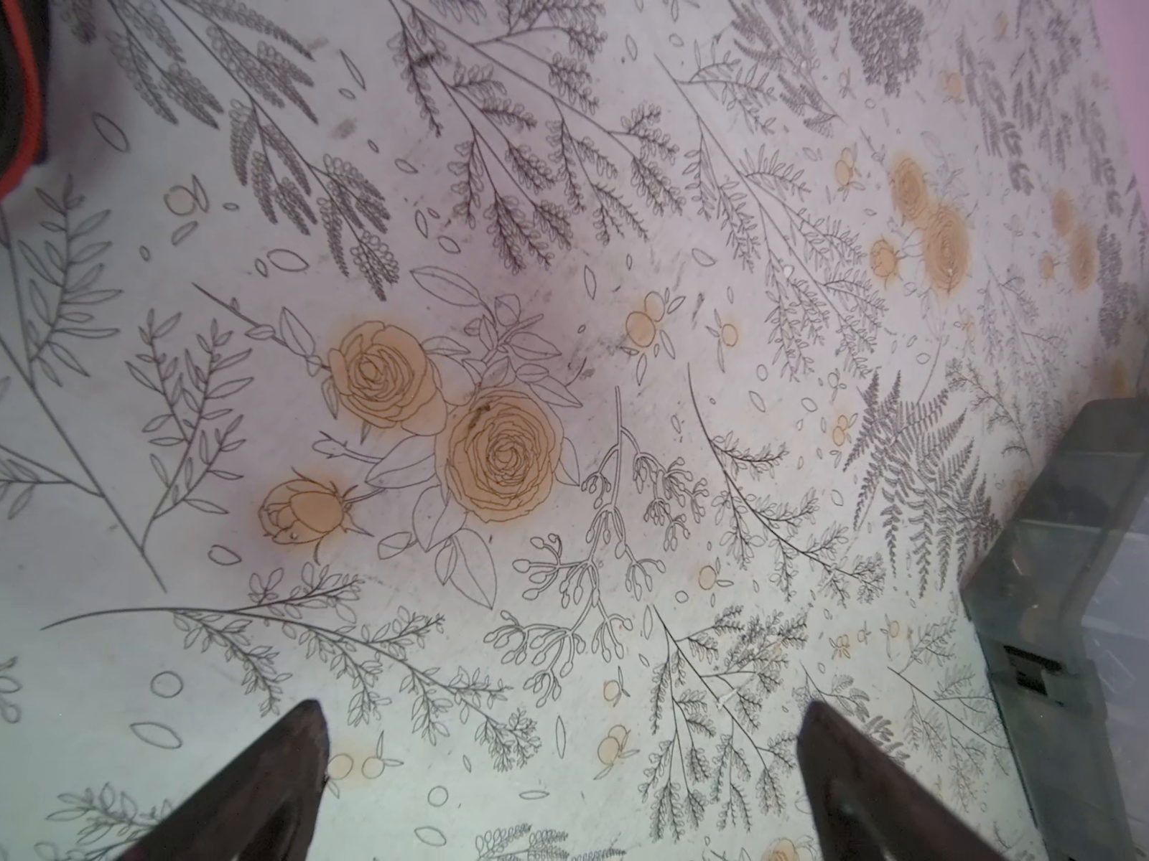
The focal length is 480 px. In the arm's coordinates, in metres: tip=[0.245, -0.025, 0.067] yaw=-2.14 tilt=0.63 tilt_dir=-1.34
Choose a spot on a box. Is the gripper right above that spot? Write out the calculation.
Box: pixel (1091, 597)
Going straight down, the gripper lands at: (469, 623)
Gap right in the image ≈ 0.295 m
Gap up in the image ≈ -0.021 m (measured in the arm's xy plane; from this camera angle, the point appears above the landing spot)
Image right, in the arm's axes = (cos(yaw), sin(yaw)) = (cos(-2.14), sin(-2.14)) = (-0.539, -0.842)
Image up, in the arm's axes = (-sin(yaw), cos(yaw)) = (0.842, -0.539)
Move = gap right × image right + gap up × image up = 0.295 × (-0.539, -0.842) + (-0.021) × (0.842, -0.539) = (-0.177, -0.237) m
New position = tip + move = (0.245, -0.025) + (-0.177, -0.237) = (0.068, -0.262) m
Distance to move = √((-0.177)² + (-0.237)²) = 0.296 m
Lined up (within 0.02 m)? 0.296 ≥ 0.02, so no
